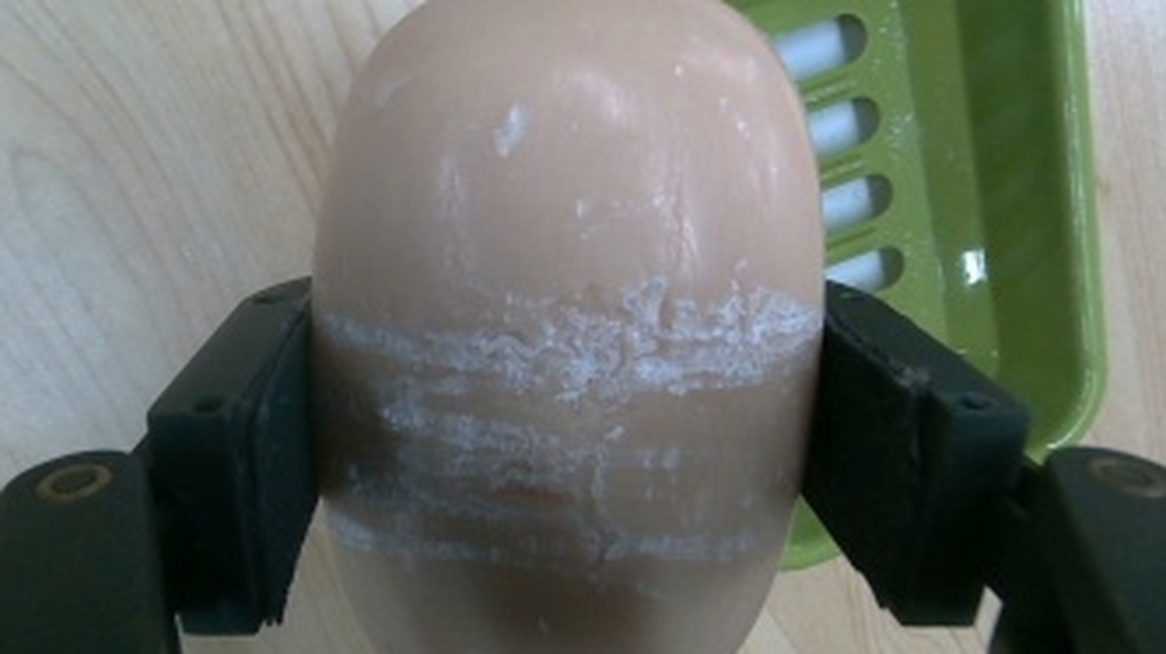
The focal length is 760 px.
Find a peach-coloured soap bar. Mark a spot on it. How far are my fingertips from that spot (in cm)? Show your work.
Where the fingertips would meet: pixel (570, 351), depth: about 11.2 cm
Peach-coloured soap bar: pixel (565, 333), depth: about 7.2 cm
Ahead = object depth - fingertip depth = 7.2 - 11.2 = -4.0 cm
Right of the fingertips: about -0.4 cm
Down from the fingertips: about -0.4 cm
Distance = sqrt(ahead^2 + right^2 + down^2) = sqrt((-4.0)^2 + (-0.4)^2 + (-0.4)^2) = 4.0 cm
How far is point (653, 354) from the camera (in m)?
0.073
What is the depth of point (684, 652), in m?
0.084
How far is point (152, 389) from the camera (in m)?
0.164
